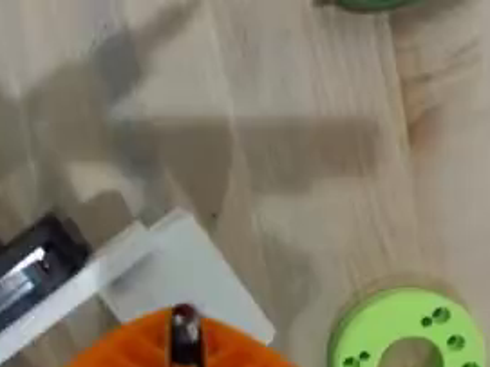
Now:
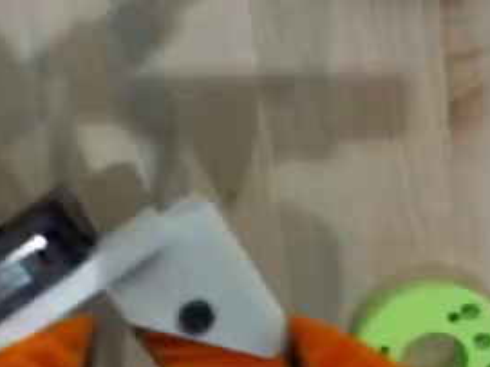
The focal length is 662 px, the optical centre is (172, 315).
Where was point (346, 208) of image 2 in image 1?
[319, 224]
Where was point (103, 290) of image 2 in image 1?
[98, 295]
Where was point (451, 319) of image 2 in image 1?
[424, 323]
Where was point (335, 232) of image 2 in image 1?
[311, 246]
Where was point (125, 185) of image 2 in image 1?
[113, 210]
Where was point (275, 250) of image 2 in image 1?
[256, 265]
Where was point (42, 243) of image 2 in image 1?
[42, 254]
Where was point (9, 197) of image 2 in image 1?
[6, 225]
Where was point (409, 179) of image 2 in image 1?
[376, 195]
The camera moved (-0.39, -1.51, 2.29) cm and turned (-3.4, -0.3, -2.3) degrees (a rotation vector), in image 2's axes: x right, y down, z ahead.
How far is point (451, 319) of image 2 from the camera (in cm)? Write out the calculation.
In image 1: (424, 323)
Lens distortion: small
Without the rotation = (424, 323) rotated by (3.4, 0.3, 2.3) degrees = (428, 294)
Shift in y = 294 - 319 = -25 px
Pixels from centre = 294 - 315 = -21 px
Depth = (focal length * move down - pixels from centre * move ahead) / shift = (662 * (-1.51) - (-21) * 2.29) / (-25) = (-999.62 - (-48.09)) / (-25) = -951.53 / (-25) = 38.1 cm
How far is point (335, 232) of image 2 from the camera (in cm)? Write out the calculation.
In image 1: (311, 246)
Lens distortion: small
Without the rotation = (311, 246) rotated by (3.4, 0.3, 2.3) degrees = (319, 212)
Shift in y = 212 - 232 = -20 px
Pixels from centre = 212 - 315 = -103 px
Depth = (focal length * move down - pixels from centre * move ahead) / shift = (662 * (-1.51) - (-103) * 2.29) / (-20) = (-999.62 - (-235.87)) / (-20) = -763.75 / (-20) = 38.2 cm
